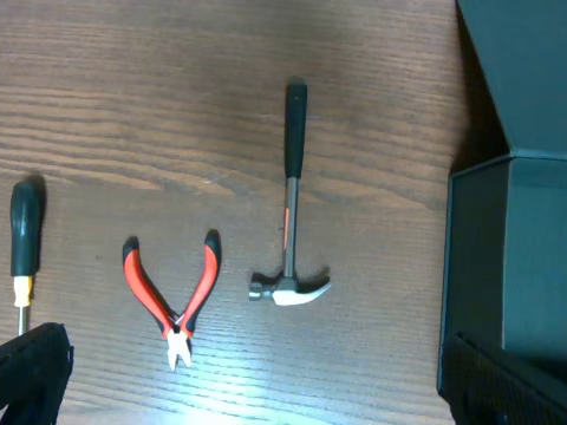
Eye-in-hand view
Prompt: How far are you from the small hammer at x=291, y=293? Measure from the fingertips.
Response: I estimate 214 millimeters.

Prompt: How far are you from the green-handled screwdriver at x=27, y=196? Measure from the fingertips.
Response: I estimate 281 millimeters.

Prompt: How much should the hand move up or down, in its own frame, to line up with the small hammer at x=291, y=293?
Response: It's 120 millimeters down.

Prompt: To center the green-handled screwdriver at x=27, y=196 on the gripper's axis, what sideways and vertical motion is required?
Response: You'd move 183 millimeters left and 50 millimeters down.

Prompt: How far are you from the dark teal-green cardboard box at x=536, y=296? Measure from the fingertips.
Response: I estimate 319 millimeters.

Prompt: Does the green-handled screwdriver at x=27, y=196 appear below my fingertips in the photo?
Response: No.

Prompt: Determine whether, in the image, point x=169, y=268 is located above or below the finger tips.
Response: In the image, point x=169, y=268 is above the finger tips.

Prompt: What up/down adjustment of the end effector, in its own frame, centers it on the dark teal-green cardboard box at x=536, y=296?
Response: It's 127 millimeters down in the gripper's frame.

